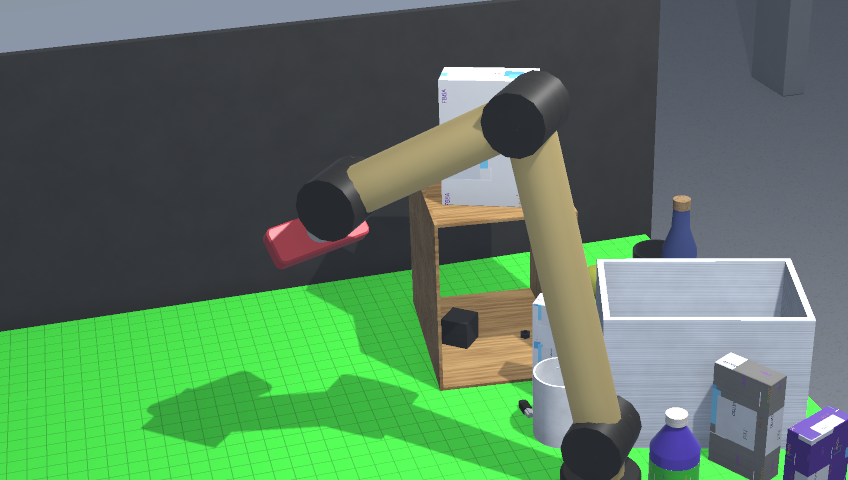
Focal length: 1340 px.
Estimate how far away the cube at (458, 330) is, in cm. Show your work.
Physical span ≈ 6.6 cm
Edges: (456, 346), (463, 309)
Span in the image = √((463 − 456)² + (346 − 309)²) = 38 px
Distance from the camera = focal length × physical span / span in the image = 1340 × 6.6 / 38 = 232.7 cm
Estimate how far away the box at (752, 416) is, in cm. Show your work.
Physical span ≈ 10.2 cm
Edges: (711, 413), (782, 419)
Span in the image = √((782 − 711)² + (419 − 413)²) = 71 px
Distance from the camera = focal length × physical span / span in the image = 1340 × 10.2 / 71 = 192.5 cm
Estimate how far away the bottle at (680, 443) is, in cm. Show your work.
Physical span ≈ 6.5 cm
Edges: (650, 443), (699, 443)
Span in the image = 699 − 650 = 49 px
Distance from the camera = focal length × physical span / span in the image = 1340 × 6.5 / 49 = 177.8 cm
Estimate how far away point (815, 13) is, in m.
6.275
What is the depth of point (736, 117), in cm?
506.4
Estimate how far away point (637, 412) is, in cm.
189.6
